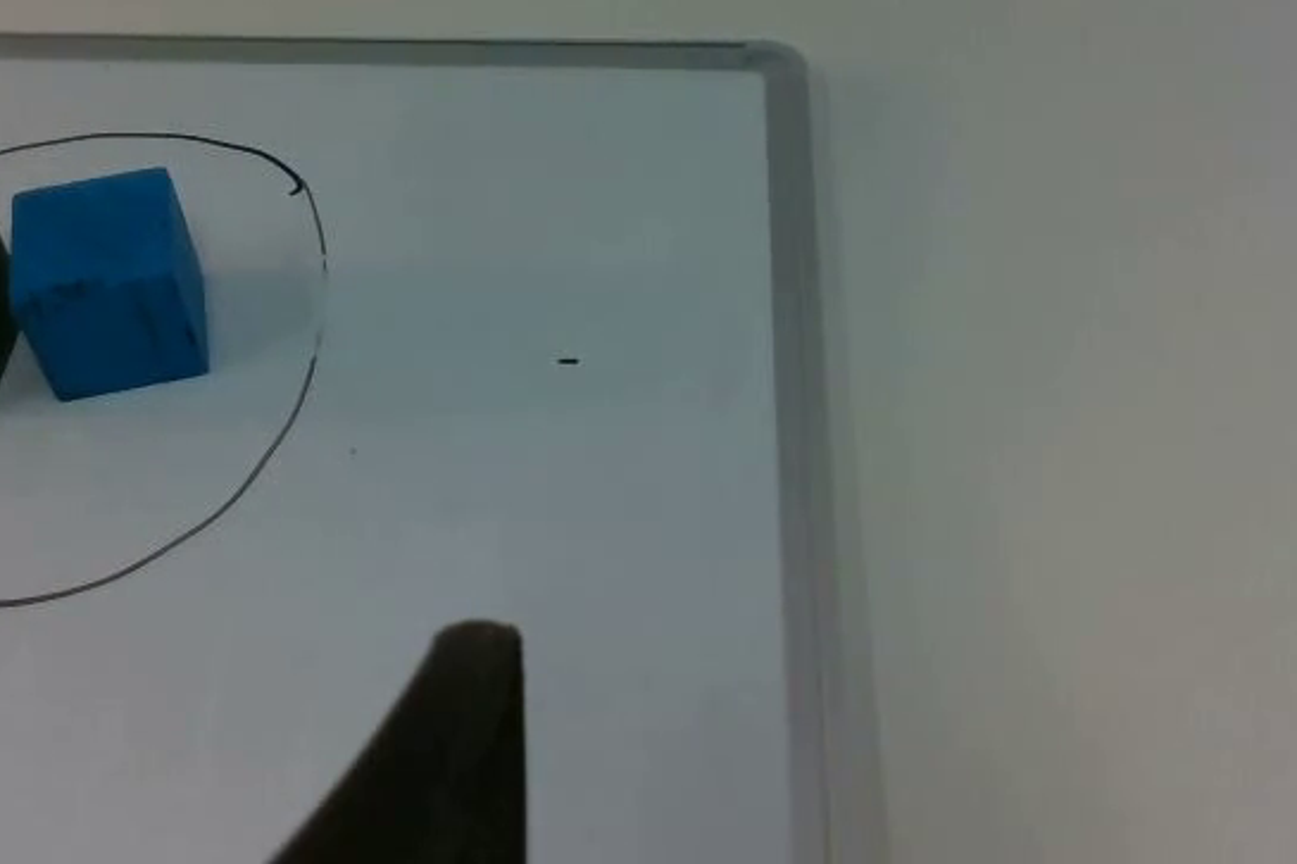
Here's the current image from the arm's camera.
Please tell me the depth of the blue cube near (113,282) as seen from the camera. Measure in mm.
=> around 442 mm
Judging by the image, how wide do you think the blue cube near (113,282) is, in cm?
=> around 6.0 cm
